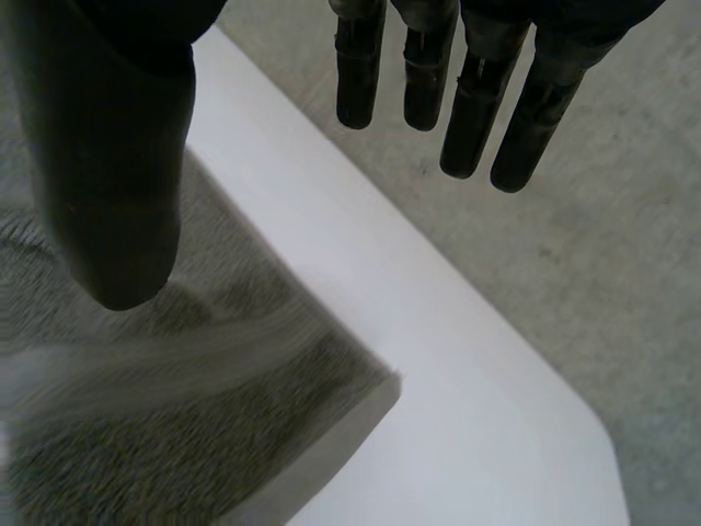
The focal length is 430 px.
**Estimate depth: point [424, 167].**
Around 24.6 inches.

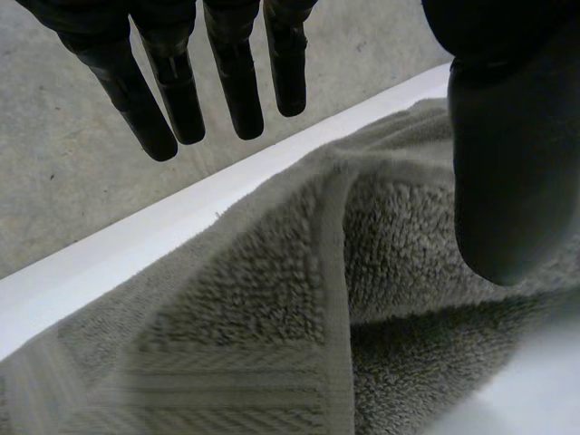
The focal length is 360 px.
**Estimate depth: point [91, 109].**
Around 20.4 inches.

